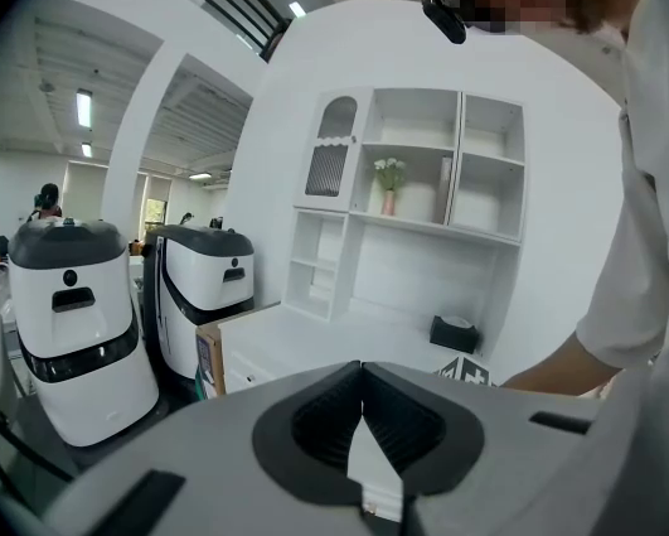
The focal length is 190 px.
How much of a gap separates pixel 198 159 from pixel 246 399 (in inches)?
205.27

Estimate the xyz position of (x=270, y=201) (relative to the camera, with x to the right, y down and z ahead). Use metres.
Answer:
(-0.444, -0.456, 1.253)

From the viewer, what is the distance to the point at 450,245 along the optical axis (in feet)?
2.65

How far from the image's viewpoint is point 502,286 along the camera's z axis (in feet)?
1.94

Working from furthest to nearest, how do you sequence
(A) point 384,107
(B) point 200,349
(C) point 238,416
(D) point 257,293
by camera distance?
(D) point 257,293 > (A) point 384,107 > (B) point 200,349 > (C) point 238,416

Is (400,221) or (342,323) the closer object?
(400,221)

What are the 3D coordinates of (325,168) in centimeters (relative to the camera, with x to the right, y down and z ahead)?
(-4.6, -44.7, 80.4)

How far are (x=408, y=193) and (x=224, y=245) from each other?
986 millimetres

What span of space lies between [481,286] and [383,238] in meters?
0.55

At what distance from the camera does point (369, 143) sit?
717 millimetres

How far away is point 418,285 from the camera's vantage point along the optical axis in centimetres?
88.5

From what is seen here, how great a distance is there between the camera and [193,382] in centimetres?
86.6

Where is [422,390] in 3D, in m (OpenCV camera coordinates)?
(0.037, 0.054, 0.069)

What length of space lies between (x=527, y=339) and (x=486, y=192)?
0.69 m

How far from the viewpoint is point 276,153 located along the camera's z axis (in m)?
1.22

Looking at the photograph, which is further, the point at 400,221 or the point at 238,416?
the point at 400,221

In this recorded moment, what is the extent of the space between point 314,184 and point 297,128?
26.44 inches

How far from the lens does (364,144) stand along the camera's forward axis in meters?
0.73

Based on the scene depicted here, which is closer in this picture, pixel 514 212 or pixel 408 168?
pixel 514 212

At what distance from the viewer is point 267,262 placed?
1.28 metres

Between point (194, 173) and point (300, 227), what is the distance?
5.02 m

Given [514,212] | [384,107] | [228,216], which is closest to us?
[514,212]

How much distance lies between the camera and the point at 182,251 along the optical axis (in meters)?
0.83
